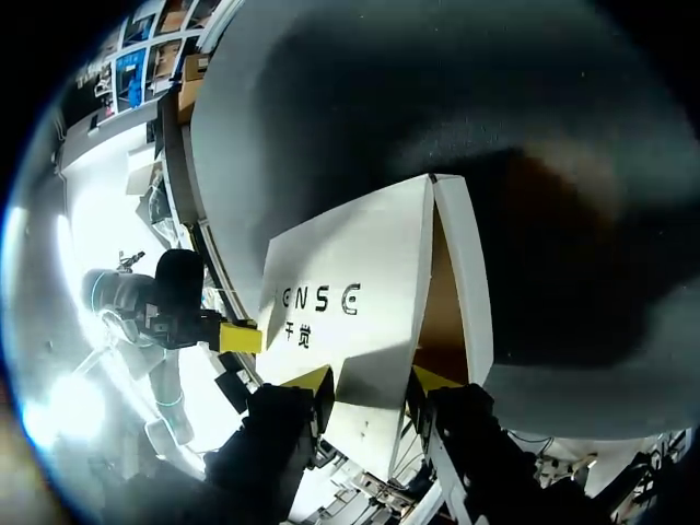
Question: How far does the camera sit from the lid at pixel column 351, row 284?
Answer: I'd estimate 126 millimeters.

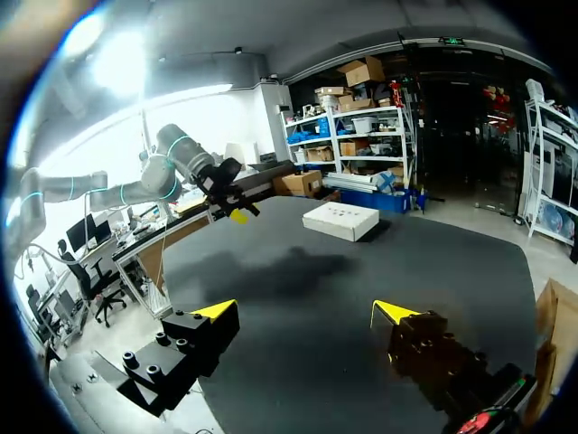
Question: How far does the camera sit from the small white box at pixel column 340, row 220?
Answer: I'd estimate 551 millimeters.

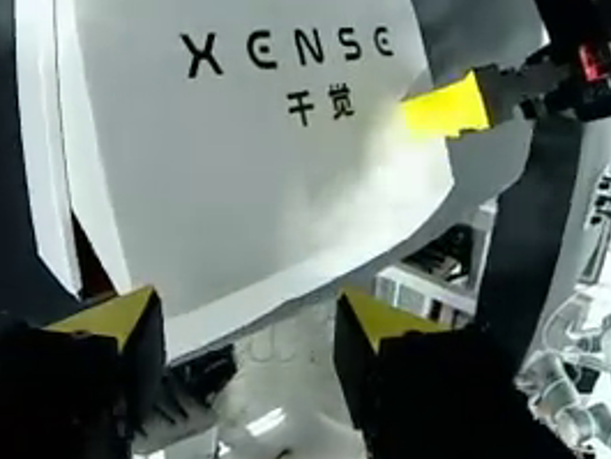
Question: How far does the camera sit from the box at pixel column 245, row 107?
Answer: I'd estimate 159 millimeters.

